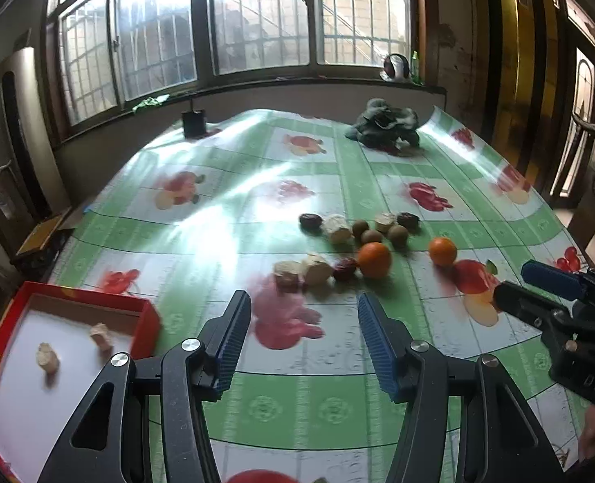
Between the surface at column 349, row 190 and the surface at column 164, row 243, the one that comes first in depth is the surface at column 164, row 243.
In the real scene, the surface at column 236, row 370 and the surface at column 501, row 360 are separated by 22.8cm, point to point.
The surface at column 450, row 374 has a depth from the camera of 6.3cm.
